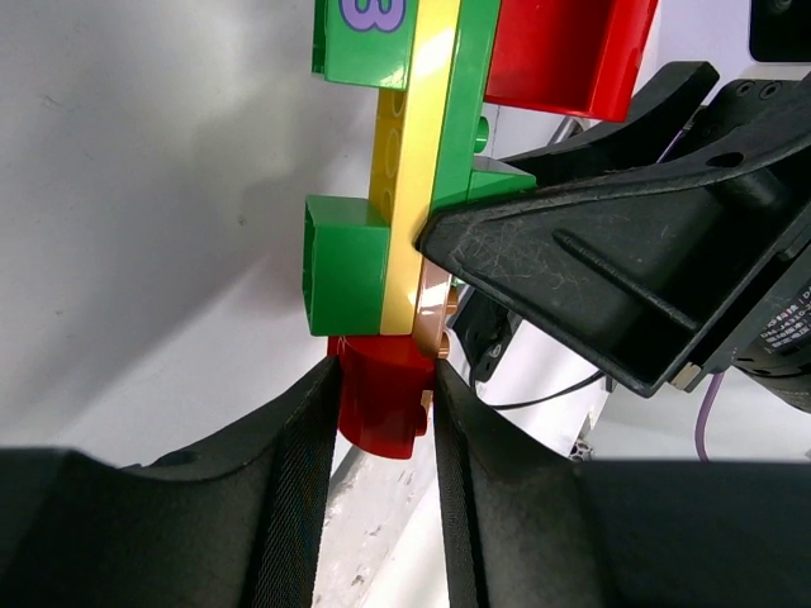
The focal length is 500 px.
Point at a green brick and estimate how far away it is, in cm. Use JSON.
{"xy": [345, 231], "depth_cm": 12.1}
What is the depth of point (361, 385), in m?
0.137
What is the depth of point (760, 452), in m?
1.044
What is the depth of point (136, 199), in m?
0.138
